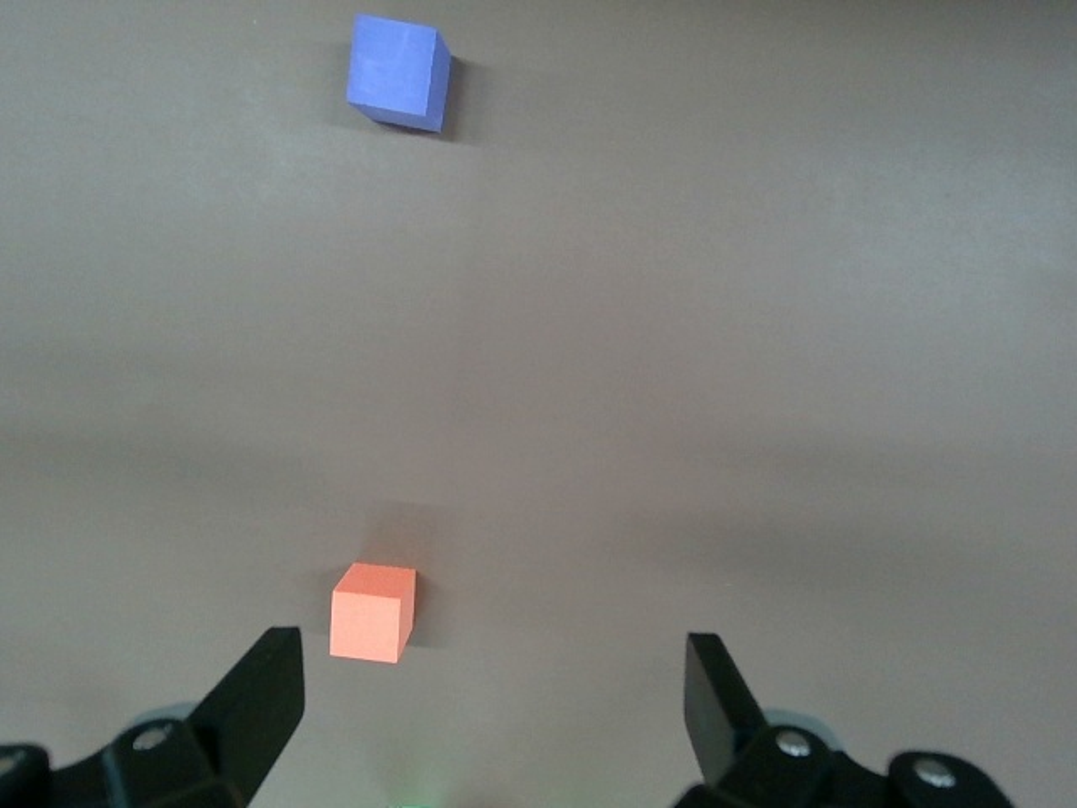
the orange block at <374, 615> width across ... 8 centimeters.
